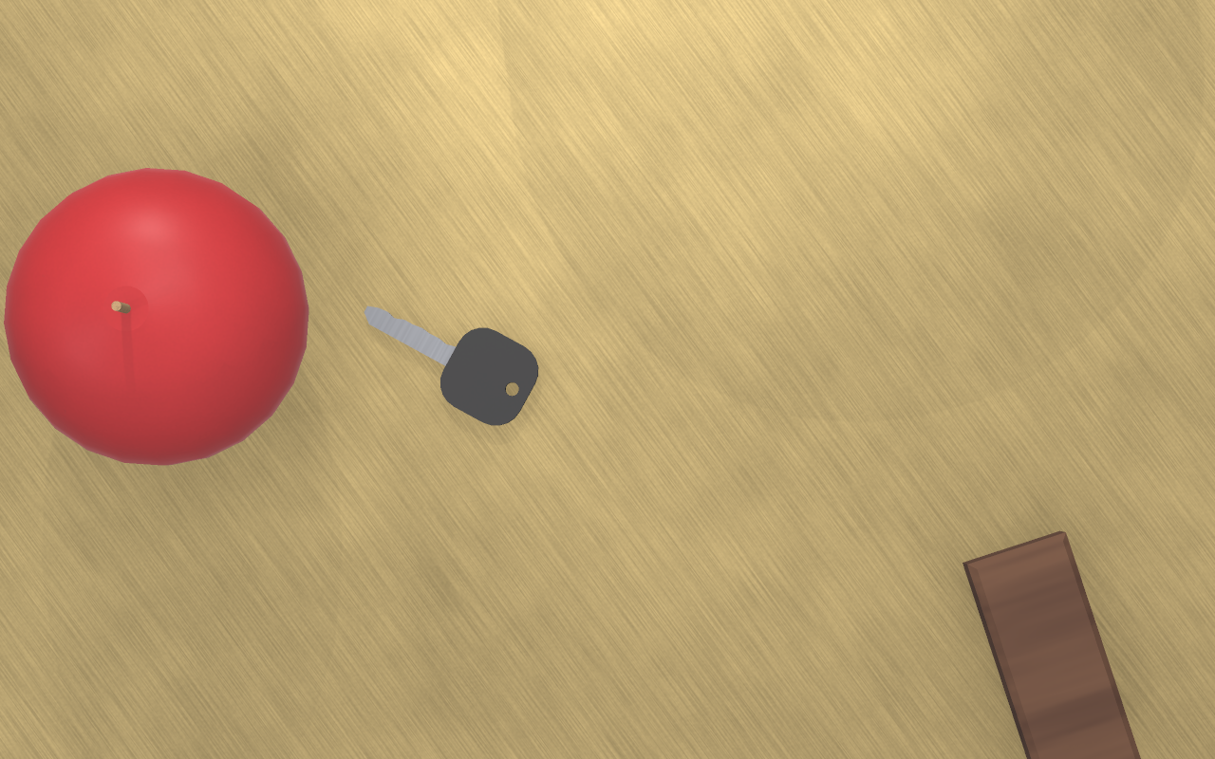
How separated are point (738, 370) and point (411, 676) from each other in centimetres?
13.2

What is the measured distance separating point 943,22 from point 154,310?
246mm

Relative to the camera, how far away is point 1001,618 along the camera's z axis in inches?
22.87

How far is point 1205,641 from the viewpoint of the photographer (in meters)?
0.593

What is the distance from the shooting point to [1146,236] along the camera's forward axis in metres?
0.596

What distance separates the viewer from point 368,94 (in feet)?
1.961

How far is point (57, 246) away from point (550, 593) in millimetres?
173

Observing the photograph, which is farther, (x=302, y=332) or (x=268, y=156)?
(x=268, y=156)

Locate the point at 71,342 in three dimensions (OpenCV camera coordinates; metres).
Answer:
(-0.138, -0.010, 0.523)

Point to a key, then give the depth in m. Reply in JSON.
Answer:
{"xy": [471, 367], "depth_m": 0.592}

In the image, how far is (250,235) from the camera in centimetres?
53.9

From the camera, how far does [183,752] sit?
1.943 ft

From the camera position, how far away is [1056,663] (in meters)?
0.581

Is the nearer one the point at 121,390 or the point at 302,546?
the point at 121,390

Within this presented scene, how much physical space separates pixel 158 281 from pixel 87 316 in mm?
20

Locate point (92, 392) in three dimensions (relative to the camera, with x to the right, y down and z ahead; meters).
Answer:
(-0.134, 0.003, 0.526)

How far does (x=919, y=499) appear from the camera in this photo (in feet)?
1.949

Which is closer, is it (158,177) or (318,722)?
(158,177)
